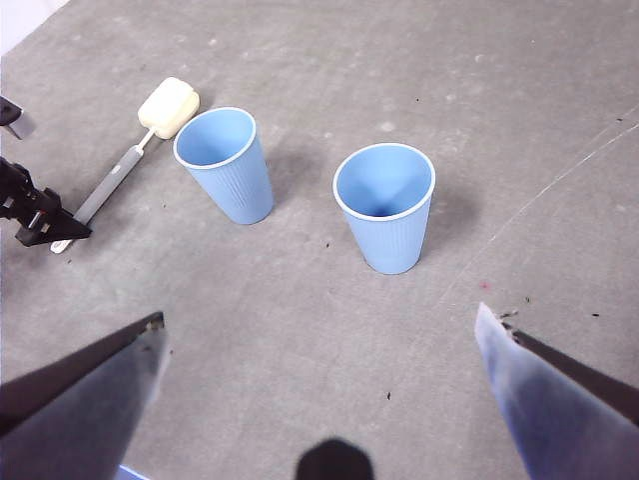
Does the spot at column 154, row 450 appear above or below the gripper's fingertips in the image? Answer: below
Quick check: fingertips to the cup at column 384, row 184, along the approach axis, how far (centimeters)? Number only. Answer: 29.1
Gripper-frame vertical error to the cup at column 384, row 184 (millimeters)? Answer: down: 32
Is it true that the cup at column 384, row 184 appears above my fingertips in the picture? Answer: yes
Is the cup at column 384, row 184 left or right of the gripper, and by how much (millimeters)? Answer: right: 54
